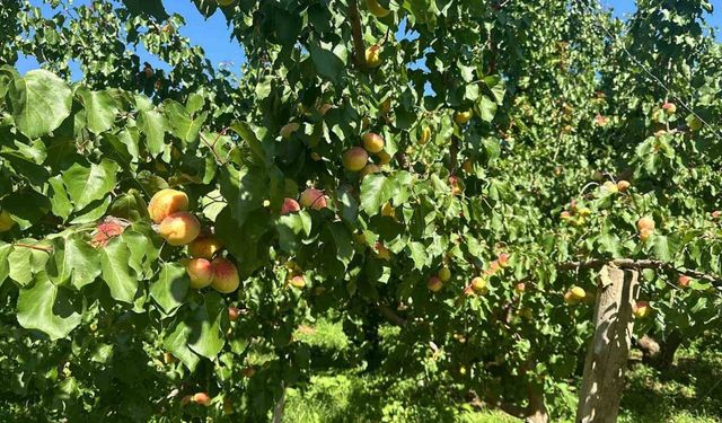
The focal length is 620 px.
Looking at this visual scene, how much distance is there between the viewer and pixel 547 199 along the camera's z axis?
15.6ft

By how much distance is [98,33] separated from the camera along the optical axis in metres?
3.96

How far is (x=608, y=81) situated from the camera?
19.3ft

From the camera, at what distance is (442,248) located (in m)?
1.84

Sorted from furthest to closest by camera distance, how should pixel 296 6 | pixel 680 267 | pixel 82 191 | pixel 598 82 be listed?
pixel 598 82 → pixel 680 267 → pixel 296 6 → pixel 82 191

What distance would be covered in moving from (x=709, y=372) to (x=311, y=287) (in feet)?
18.7

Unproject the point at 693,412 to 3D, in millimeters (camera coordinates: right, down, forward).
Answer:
(2881, 1742, 5355)

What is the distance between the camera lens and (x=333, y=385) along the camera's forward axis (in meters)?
4.90

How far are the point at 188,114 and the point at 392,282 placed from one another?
2.40 m

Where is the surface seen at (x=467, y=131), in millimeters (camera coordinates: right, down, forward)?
(354, -266, 2053)

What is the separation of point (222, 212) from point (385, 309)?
105 inches

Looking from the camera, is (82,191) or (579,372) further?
(579,372)

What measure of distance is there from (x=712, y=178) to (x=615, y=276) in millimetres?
2222

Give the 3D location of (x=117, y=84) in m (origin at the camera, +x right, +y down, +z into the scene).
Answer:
(-1.36, -0.71, 3.45)

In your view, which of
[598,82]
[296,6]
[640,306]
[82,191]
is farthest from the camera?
[598,82]

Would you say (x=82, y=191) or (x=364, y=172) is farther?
(x=364, y=172)

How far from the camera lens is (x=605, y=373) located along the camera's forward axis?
7.61 ft

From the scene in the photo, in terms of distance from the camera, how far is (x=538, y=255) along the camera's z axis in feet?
8.66

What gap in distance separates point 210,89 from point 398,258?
1.58m

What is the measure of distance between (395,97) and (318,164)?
333 millimetres

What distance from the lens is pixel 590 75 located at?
554cm

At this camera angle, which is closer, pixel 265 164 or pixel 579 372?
pixel 265 164

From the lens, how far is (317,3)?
49.3 inches
